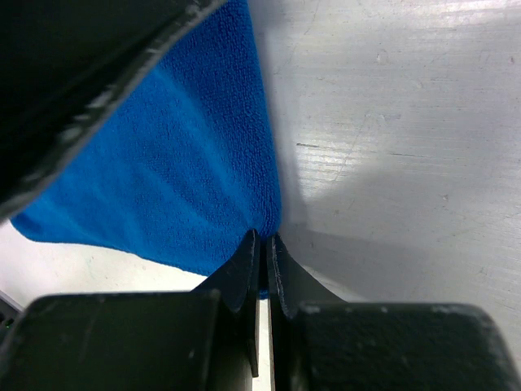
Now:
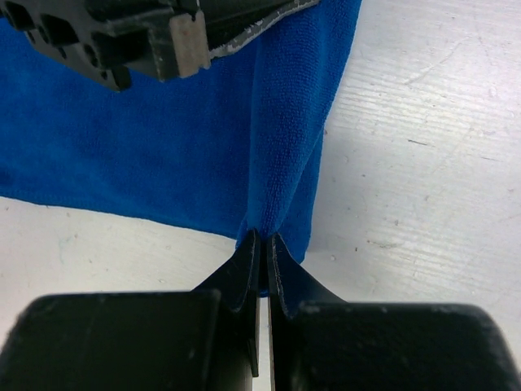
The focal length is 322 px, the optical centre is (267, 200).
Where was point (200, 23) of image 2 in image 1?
moved
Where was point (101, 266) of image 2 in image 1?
[114, 283]
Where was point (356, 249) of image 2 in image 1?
hidden
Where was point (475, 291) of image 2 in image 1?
hidden
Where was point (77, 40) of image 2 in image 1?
moved
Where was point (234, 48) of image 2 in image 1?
moved
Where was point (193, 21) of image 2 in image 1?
moved
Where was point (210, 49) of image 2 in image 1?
moved
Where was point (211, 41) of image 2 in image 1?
moved
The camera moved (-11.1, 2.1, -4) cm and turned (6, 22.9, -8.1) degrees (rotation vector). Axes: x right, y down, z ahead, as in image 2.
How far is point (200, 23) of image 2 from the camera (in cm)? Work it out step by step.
In image 1: it moved, so can't triangulate
Estimated depth ~ 5.0 cm
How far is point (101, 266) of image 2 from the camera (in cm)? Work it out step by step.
In image 1: (114, 283)
Lens distortion: small
Corrected for the turn = (114, 283) rotated by (-6, -22.9, 8.1) degrees = (-126, 316)
Shift in x = -126 - 101 = -227 px
Pixels from centre = -126 - 267 = -393 px
Depth = (focal length * move right - pixels from centre * move ahead) / shift = (322 * (-11.1) - (-393) * (-4)) / (-227) = (-3574.2 - 1572) / (-227) = -5146.2 / (-227) = 22.7 cm
